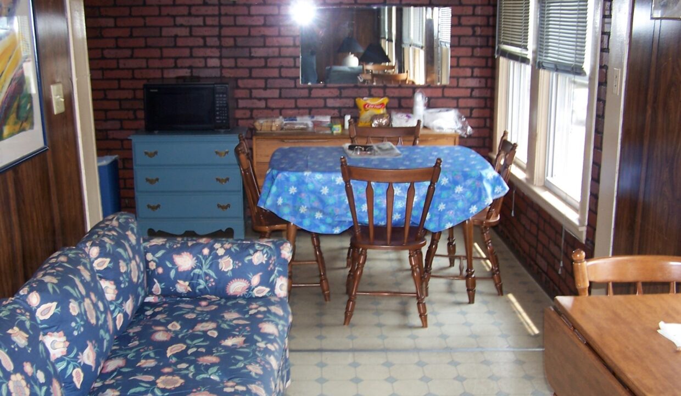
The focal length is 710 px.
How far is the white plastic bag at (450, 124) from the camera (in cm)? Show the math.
Opposite edges: (423, 119), (472, 129)
Physical span ≈ 35.1 cm
Span in the image = √((472 - 423)² + (129 - 119)²) = 50 px
Depth = focal length · physical span / span in the image = 710 · 35.1 / 50 = 498.4 cm
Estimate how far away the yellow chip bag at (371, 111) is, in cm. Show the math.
Opposite edges: (354, 101), (388, 101)
Physical span ≈ 24.1 cm
Span in the image = 388 - 354 = 34 px
Depth = focal length · physical span / span in the image = 710 · 24.1 / 34 = 503.3 cm
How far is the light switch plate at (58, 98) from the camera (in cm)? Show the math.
Opposite edges: (56, 83), (60, 113)
Physical span ≈ 13.3 cm
Span in the image = √((60 - 56)² + (113 - 83)²) = 30 px
Depth = focal length · physical span / span in the image = 710 · 13.3 / 30 = 314.8 cm
